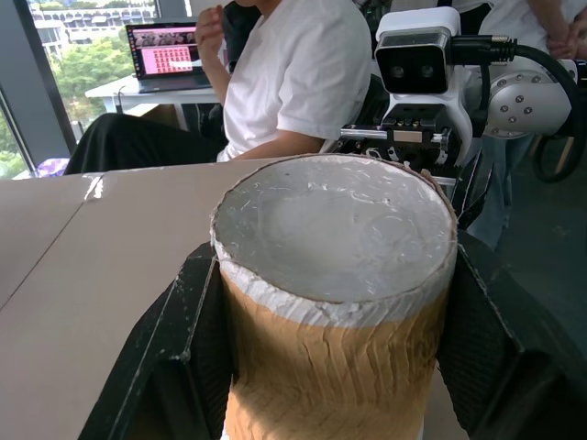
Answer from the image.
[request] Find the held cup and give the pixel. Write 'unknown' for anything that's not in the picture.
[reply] 334,302
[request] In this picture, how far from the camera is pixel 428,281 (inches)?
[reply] around 2.6 inches
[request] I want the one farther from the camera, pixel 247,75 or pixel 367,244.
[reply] pixel 247,75
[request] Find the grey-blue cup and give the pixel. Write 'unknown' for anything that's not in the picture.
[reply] unknown
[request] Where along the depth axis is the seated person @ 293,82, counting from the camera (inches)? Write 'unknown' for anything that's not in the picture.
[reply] around 30.7 inches
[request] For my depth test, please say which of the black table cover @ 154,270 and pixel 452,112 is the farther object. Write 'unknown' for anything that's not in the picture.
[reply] unknown
